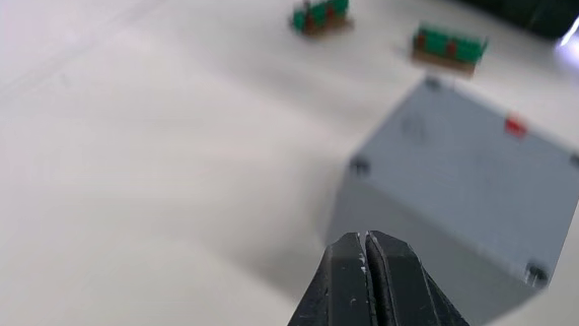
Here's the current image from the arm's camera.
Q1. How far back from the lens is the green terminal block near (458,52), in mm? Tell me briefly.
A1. From the viewpoint of this photo, the green terminal block near (458,52) is 252 millimetres away.

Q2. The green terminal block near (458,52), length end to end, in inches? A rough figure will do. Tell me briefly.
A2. The actual length of the green terminal block near (458,52) is close to 2 inches.

